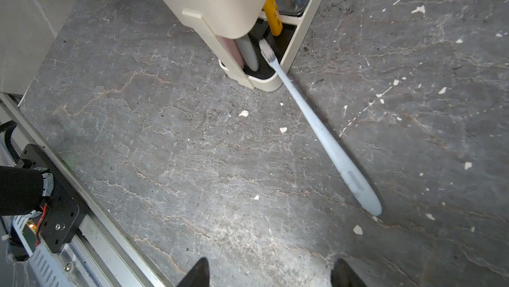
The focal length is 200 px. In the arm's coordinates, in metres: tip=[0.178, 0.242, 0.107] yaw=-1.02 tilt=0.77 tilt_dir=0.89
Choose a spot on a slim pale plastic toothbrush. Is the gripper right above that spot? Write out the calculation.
Slim pale plastic toothbrush: at (358, 185)
Where the gripper would land: (307, 239)
Error right in the image ≈ 0.048 m
Error up in the image ≈ 0.043 m
Image right, in the arm's axes = (cos(yaw), sin(yaw)) = (cos(-1.02), sin(-1.02)) = (0.523, -0.852)
Image up, in the arm's axes = (-sin(yaw), cos(yaw)) = (0.852, 0.523)
Move = error right × image right + error up × image up = 0.048 × (0.523, -0.852) + 0.043 × (0.852, 0.523) = (0.062, -0.018) m
Target = tip + move = (0.178, 0.242) + (0.062, -0.018) = (0.240, 0.224) m
Length of the move = √(0.062² + (-0.018)²) = 0.065 m
Lined up (within 0.02 m)? 0.065 ≥ 0.02, so no
